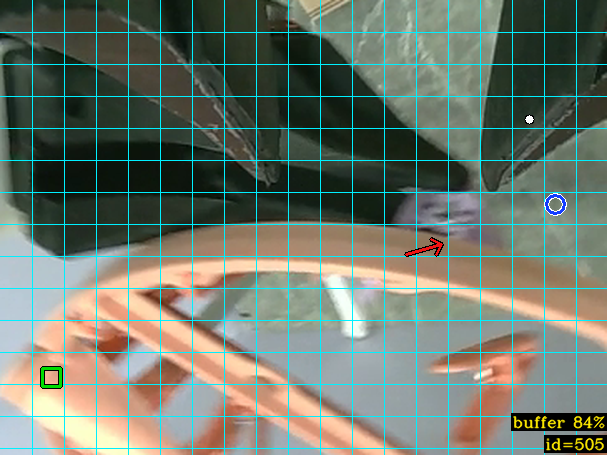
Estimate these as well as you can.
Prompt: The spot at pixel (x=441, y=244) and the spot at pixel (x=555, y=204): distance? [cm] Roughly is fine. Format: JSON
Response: {"estimate_cm": 48}

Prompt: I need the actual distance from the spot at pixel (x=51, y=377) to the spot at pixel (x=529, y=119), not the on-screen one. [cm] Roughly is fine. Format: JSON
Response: {"estimate_cm": 19}

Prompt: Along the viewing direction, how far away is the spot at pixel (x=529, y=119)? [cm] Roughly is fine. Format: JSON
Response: {"estimate_cm": 11}

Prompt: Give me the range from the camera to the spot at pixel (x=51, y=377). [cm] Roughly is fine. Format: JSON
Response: {"estimate_cm": 23}

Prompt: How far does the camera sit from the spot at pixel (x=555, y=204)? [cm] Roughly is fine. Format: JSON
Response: {"estimate_cm": 59}

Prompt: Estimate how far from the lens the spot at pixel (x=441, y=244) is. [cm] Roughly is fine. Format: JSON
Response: {"estimate_cm": 15}

